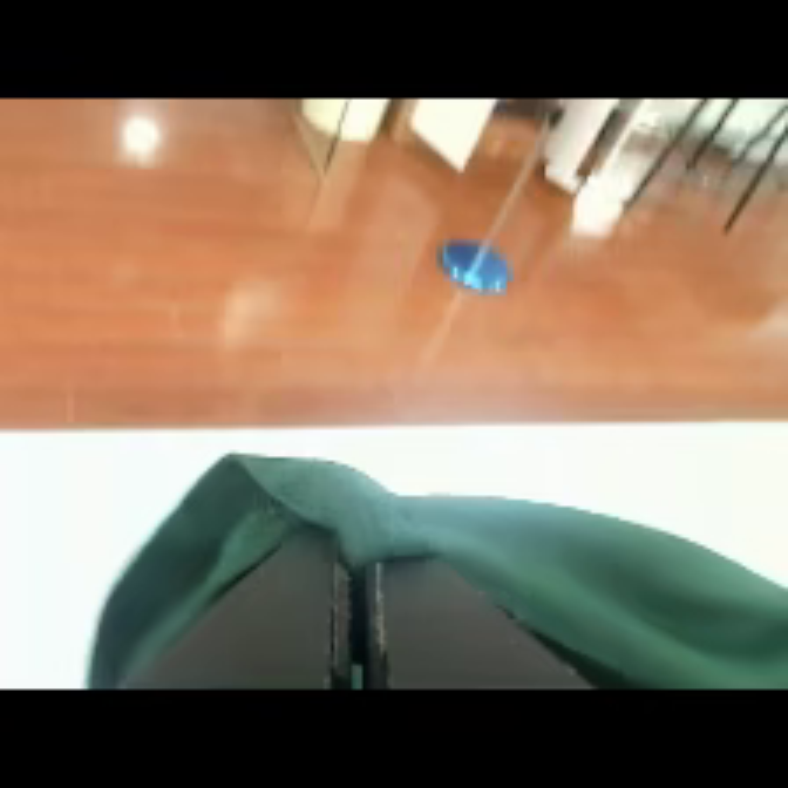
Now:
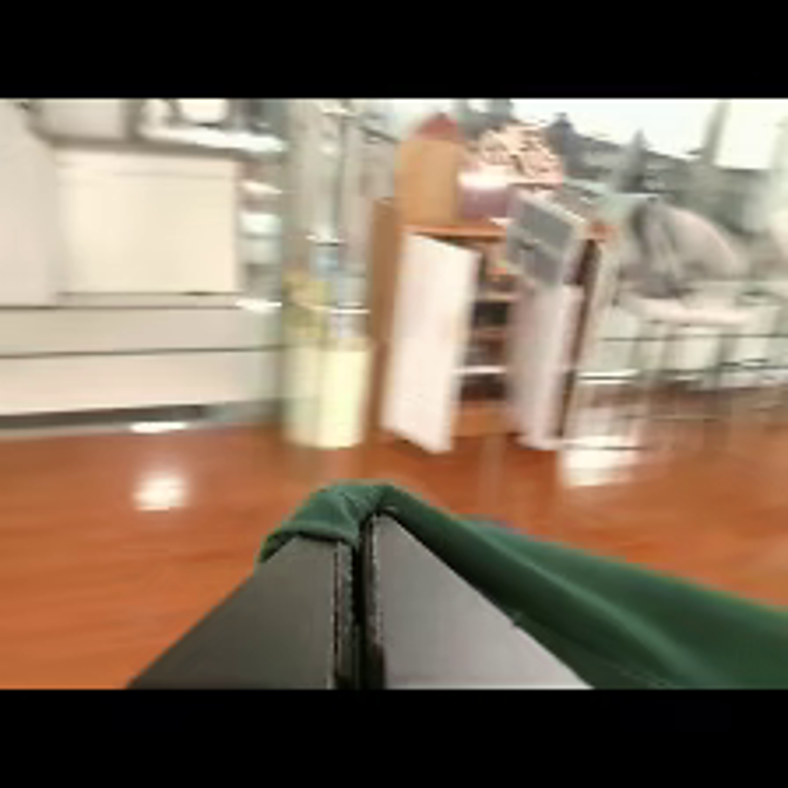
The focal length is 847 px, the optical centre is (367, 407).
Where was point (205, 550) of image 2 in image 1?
[205, 219]
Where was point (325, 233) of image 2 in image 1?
out of view
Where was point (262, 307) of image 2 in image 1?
out of view
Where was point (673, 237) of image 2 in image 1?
out of view
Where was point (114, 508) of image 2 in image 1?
[110, 153]
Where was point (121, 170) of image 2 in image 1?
out of view
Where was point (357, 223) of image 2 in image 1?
out of view
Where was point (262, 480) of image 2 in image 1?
[271, 153]
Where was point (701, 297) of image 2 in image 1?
out of view
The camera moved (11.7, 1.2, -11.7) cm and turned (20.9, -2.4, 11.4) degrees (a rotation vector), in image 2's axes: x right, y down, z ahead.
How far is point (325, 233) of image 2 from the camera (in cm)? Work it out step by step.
Match in image 1: out of view, so can't triangulate
Estimated depth ≈ 329.0 cm
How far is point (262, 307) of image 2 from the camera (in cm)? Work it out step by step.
Match in image 1: out of view, so can't triangulate
Estimated depth ≈ 334.1 cm
